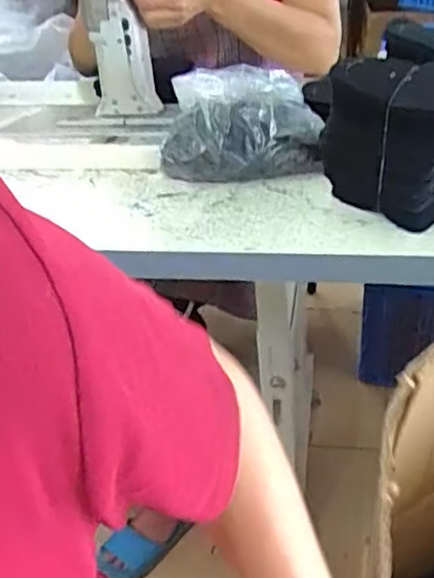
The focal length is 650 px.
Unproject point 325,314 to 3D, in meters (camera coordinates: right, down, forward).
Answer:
(0.326, 0.076, 1.914)

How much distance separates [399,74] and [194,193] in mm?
271

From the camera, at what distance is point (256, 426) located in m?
0.413

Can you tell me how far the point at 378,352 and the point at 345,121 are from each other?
0.935m

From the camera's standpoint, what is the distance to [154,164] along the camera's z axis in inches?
33.23

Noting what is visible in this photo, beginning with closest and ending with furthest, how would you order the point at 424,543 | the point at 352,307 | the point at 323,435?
the point at 424,543 → the point at 323,435 → the point at 352,307

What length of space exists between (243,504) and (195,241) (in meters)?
0.384

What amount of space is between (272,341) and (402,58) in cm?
41.5

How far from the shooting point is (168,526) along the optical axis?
1.315 metres

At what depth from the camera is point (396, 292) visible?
138.5 centimetres

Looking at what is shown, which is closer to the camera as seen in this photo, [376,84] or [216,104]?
[376,84]

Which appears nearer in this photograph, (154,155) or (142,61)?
(154,155)

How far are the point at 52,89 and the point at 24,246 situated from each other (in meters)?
0.991

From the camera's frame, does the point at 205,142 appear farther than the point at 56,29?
No

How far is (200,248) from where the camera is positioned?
711 millimetres

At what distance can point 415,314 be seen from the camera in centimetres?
140.4

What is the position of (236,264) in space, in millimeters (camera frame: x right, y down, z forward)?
(22, -26, 702)

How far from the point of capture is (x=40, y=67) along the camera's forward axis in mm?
1591

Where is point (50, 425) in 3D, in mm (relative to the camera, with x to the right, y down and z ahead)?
(-50, 42, 198)

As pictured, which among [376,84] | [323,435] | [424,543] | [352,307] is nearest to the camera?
[376,84]

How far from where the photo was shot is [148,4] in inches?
34.45

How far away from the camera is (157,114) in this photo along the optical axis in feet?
3.034

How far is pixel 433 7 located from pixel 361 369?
41.48 inches
